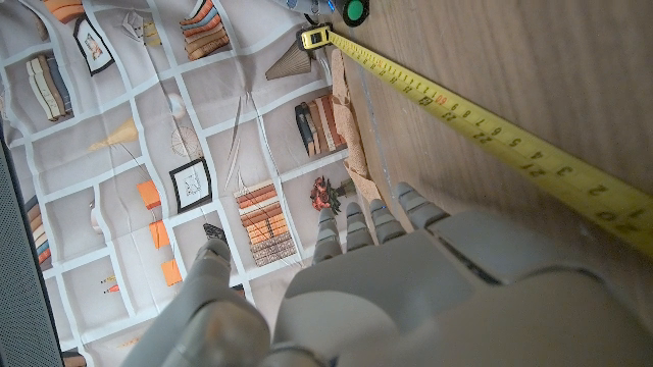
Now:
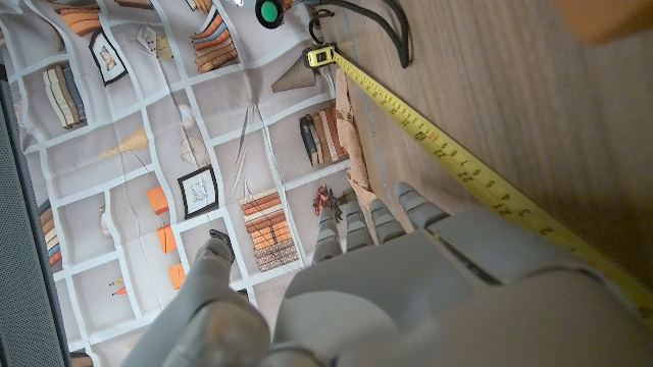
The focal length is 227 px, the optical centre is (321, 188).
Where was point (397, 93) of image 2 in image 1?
[398, 60]
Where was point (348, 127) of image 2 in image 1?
[345, 113]
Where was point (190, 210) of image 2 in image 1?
[183, 204]
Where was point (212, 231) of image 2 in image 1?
[206, 226]
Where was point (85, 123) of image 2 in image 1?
[71, 115]
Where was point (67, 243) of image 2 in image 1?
[56, 239]
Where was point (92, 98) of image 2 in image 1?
[78, 89]
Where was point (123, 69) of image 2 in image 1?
[110, 58]
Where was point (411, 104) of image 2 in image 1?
[414, 68]
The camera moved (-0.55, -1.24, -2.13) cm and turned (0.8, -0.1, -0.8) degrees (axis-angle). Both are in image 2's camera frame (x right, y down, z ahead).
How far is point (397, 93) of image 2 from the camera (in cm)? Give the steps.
In image 1: (398, 60)
Lens distortion: small, but non-square pixels can throw off triangulation
Depth by eye ≈ 21.3 cm
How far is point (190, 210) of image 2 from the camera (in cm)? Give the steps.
In image 1: (183, 204)
Lens distortion: small
Without the rotation = (183, 204) rotated by (-0.8, 0.1, 0.8) degrees = (183, 205)
Parallax in x = 183 − 190 = -7 px, too small to triangulate
Depth by eye ≈ 60.3 cm
